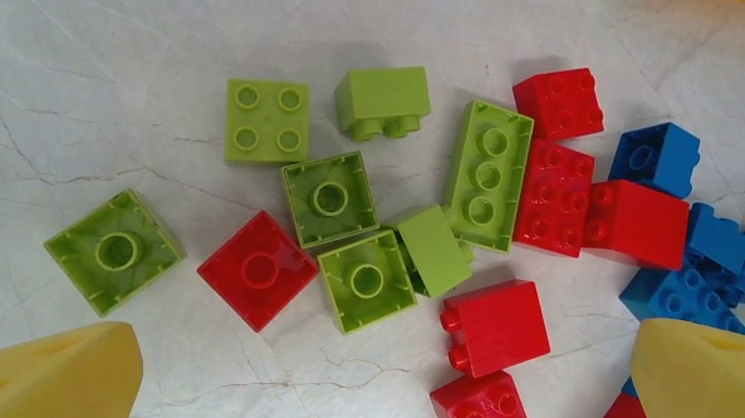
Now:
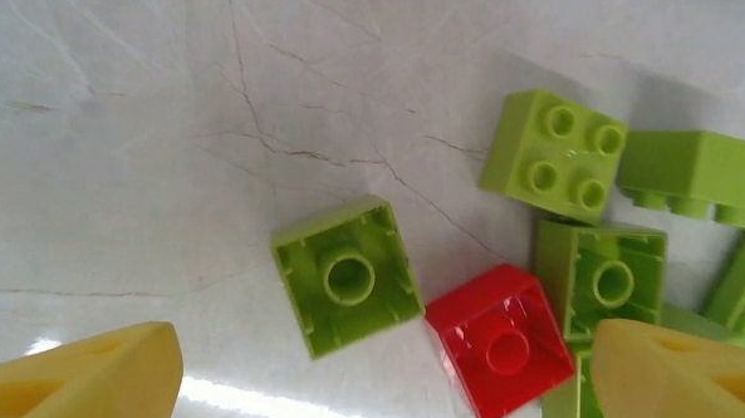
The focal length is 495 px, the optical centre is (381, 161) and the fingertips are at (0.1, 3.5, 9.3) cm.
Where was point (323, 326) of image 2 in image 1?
[104, 292]
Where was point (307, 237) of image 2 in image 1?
[70, 229]
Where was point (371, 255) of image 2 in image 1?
[127, 229]
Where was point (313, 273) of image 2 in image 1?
[85, 255]
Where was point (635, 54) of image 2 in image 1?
[322, 35]
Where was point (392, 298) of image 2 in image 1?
[154, 255]
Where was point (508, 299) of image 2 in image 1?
[245, 231]
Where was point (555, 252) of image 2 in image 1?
[284, 190]
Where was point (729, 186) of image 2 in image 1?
[384, 102]
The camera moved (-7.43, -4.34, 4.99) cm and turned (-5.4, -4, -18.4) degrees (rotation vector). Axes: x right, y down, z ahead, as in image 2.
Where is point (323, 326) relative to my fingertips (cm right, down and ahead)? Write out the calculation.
Same point in image 1: (104, 292)
Lens distortion: small
With the camera's turn undone = (104, 292) rotated by (5.4, 4, 18.4) degrees = (132, 157)
Shift in x = 132 - 323 = -191 px
Pixels from centre = 132 - 381 = -249 px
Depth = (focal length * move right - pixels from centre * move ahead) / shift = (495 * (-7.43) - (-249) * 4.99) / (-191) = (-3677.85 - (-1242.51)) / (-191) = -2435.34 / (-191) = 12.8 cm
Right of the camera = (x - centre x) * depth / focal length = (323 - 381) * 12.8 / 495 = -1.5 cm
Down from the camera = (y - centre y) * depth / focal length = (326 - 161) * 12.8 / 495 = 4.3 cm
Offset = (right, down, depth) - fingertips = (-1.5, 4.3, 12.8) - (0.1, 3.5, 9.3) = (-1.6, 0.8, 3.5) cm
Would closing now pinch that exact spot? no
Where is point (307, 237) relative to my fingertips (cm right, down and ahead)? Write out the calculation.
Same point in image 1: (70, 229)
Lens distortion: small
With the camera's turn undone = (70, 229) rotated by (5.4, 4, 18.4) degrees = (118, 89)
Shift in x = 118 - 307 = -189 px
Pixels from centre = 118 - 381 = -263 px
Depth = (focal length * move right - pixels from centre * move ahead) / shift = (495 * (-7.43) - (-263) * 4.99) / (-189) = (-3677.85 - (-1312.37)) / (-189) = -2365.48 / (-189) = 12.5 cm
Right of the camera = (x - centre x) * depth / focal length = (307 - 381) * 12.5 / 495 = -1.9 cm
Down from the camera = (y - centre y) * depth / focal length = (237 - 161) * 12.5 / 495 = 1.9 cm
Offset = (right, down, depth) - fingertips = (-1.9, 1.9, 12.5) - (0.1, 3.5, 9.3) = (-2.0, -1.6, 3.2) cm
Would closing now pinch that exact spot? no
